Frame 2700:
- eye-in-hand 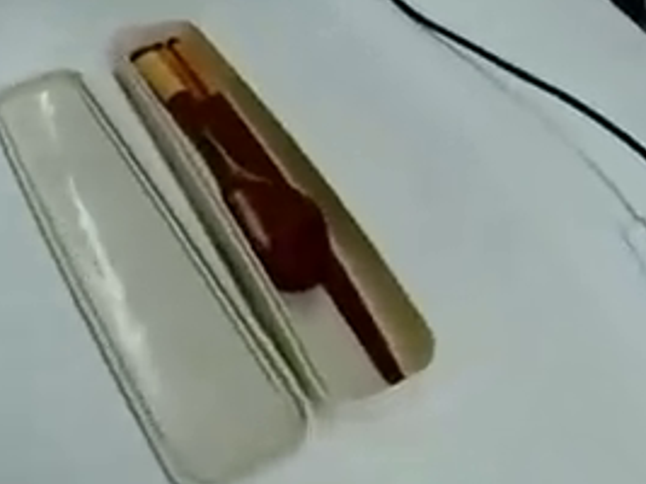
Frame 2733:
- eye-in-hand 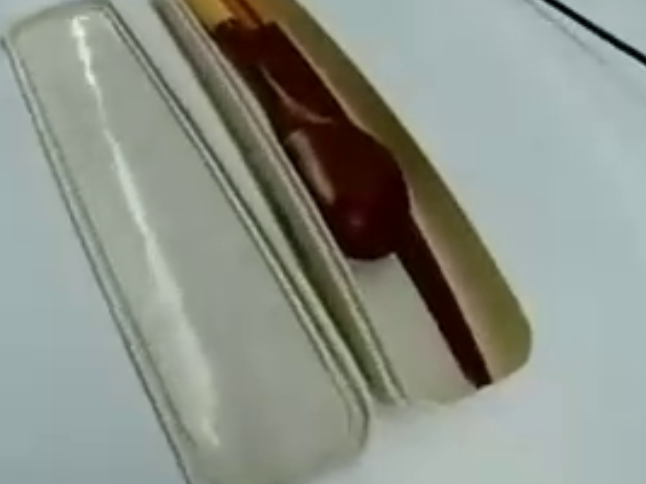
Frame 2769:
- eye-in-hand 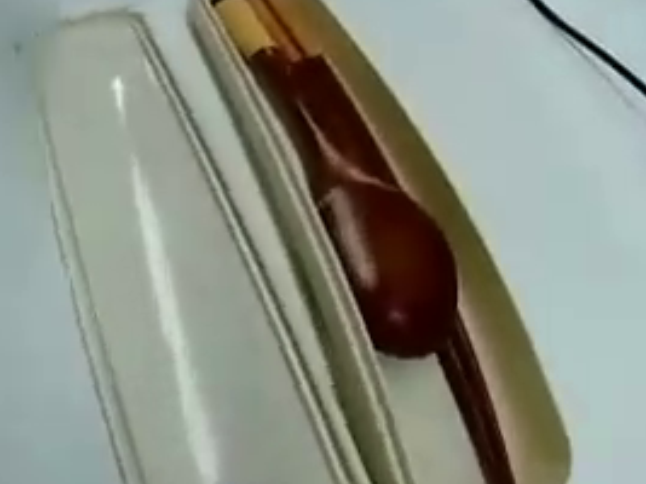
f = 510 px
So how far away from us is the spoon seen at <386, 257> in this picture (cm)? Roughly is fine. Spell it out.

Fourteen centimetres.

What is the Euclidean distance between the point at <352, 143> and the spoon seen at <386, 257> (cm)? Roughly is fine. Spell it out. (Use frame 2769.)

Five centimetres.

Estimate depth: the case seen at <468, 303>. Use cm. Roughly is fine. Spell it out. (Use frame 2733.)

Sixteen centimetres.

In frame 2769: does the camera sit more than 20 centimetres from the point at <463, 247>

No.

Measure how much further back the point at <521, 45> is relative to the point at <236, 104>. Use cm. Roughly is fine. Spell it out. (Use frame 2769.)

Ten centimetres.

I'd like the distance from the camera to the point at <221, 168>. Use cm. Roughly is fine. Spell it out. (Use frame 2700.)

Twenty-four centimetres.

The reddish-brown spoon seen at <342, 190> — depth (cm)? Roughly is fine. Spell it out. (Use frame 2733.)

Seventeen centimetres.

